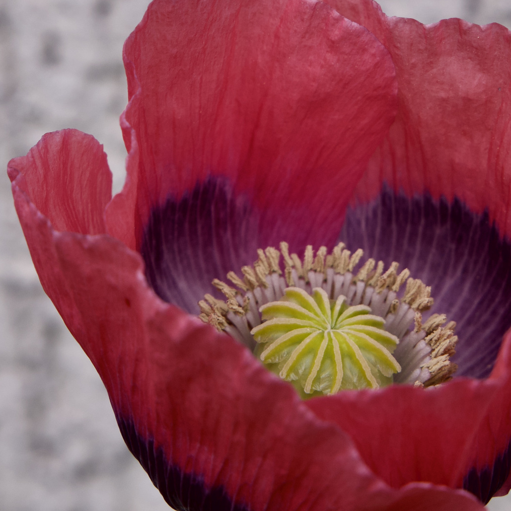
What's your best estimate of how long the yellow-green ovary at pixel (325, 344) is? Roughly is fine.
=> 2 centimeters
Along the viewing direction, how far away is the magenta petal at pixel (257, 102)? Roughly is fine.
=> 16 centimeters
